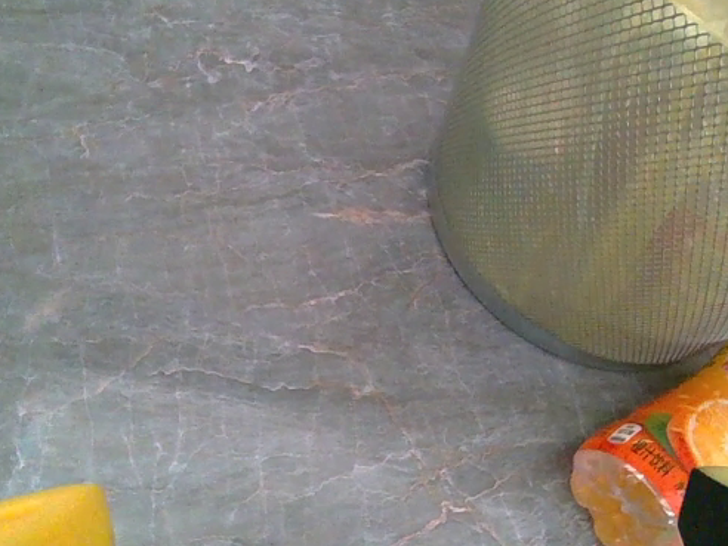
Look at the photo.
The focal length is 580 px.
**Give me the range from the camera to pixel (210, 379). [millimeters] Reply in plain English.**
The z-distance from the camera to pixel (210, 379) is 275 millimeters.

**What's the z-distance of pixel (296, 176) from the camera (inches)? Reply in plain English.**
Pixel (296, 176) is at a depth of 13.3 inches.

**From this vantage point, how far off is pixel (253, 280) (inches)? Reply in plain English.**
Pixel (253, 280) has a depth from the camera of 11.9 inches.

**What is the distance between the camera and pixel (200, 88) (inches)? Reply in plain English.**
Pixel (200, 88) lies at roughly 13.9 inches from the camera.

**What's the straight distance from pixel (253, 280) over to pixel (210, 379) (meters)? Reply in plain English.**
A straight line from pixel (253, 280) to pixel (210, 379) would be 0.056 meters long.

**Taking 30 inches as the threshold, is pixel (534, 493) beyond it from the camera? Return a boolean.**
False

